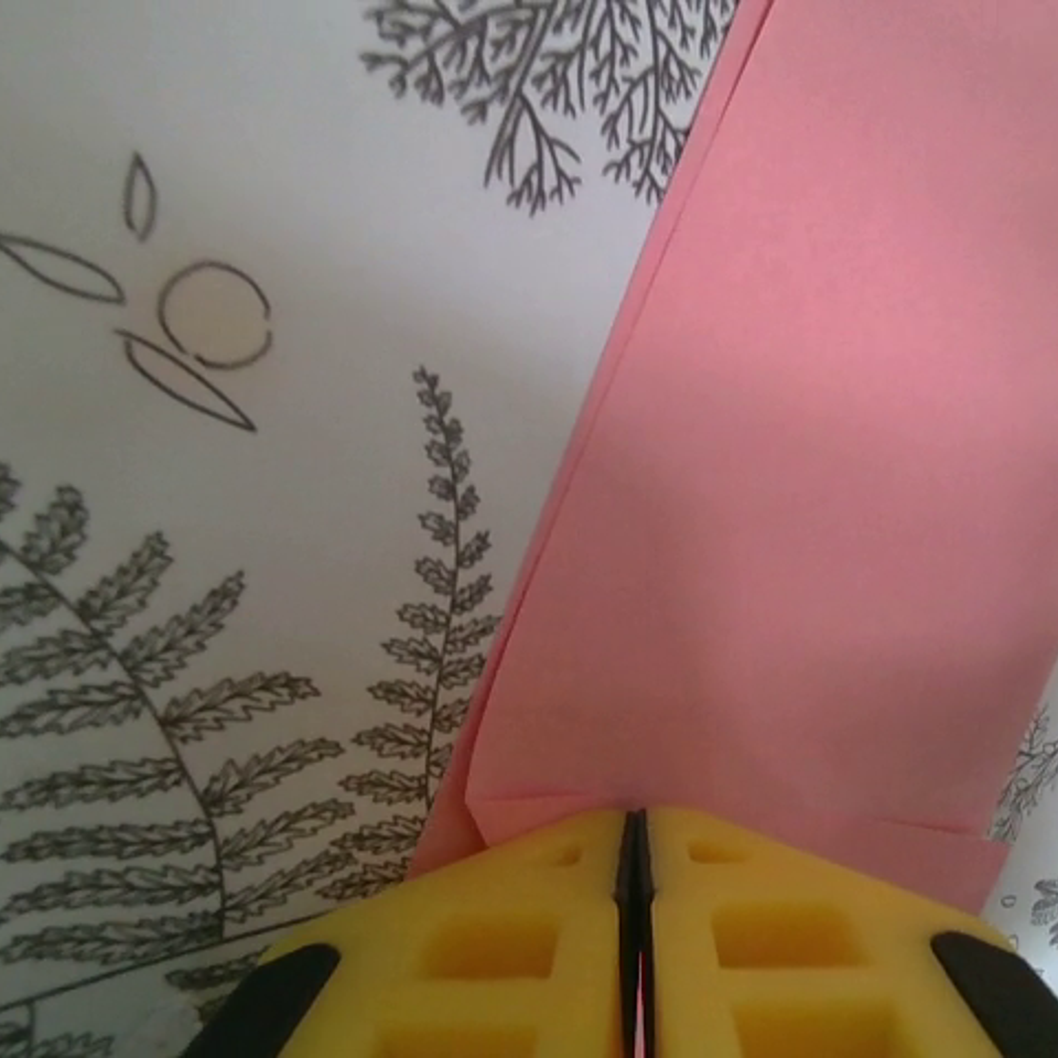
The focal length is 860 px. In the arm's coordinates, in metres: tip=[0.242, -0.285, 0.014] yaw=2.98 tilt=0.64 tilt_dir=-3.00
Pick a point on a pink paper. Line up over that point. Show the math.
Pink paper: at (878, 441)
Spot straight below the gripper: (627, 838)
Error right in the image: about 0.034 m
Error up in the image: about 0.041 m
Image right, in the arm's axes = (cos(yaw), sin(yaw)) = (cos(2.98), sin(2.98)) = (-0.987, 0.161)
Image up, in the arm's axes = (-sin(yaw), cos(yaw)) = (-0.161, -0.987)
Move = error right * image right + error up * image up = 0.034 * (-0.987, 0.161) + 0.041 * (-0.161, -0.987) = (-0.040, -0.035) m
New position = tip + move = (0.242, -0.285) + (-0.040, -0.035) = (0.202, -0.320) m
Distance to move = sqrt((-0.040)^2 + (-0.035)^2) = 0.053 m
Already lined up (within 0.02 m)? 0.053 >= 0.02, so no
